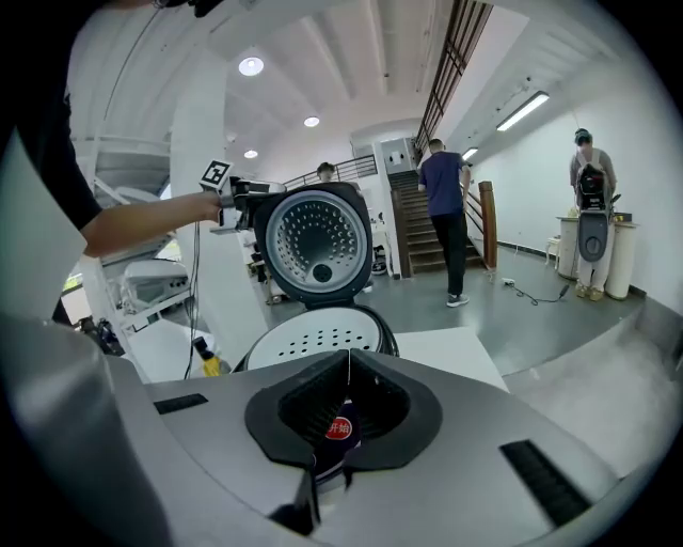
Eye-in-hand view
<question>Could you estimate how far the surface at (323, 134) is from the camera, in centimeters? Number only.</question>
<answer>533.7</answer>
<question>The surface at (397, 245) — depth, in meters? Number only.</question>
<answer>2.251</answer>
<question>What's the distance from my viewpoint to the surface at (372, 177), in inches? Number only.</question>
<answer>214.8</answer>
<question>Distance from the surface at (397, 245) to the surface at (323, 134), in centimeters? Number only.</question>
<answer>632.7</answer>
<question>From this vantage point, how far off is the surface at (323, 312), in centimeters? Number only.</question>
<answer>37.0</answer>
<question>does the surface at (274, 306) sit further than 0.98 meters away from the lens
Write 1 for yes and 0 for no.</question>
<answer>1</answer>
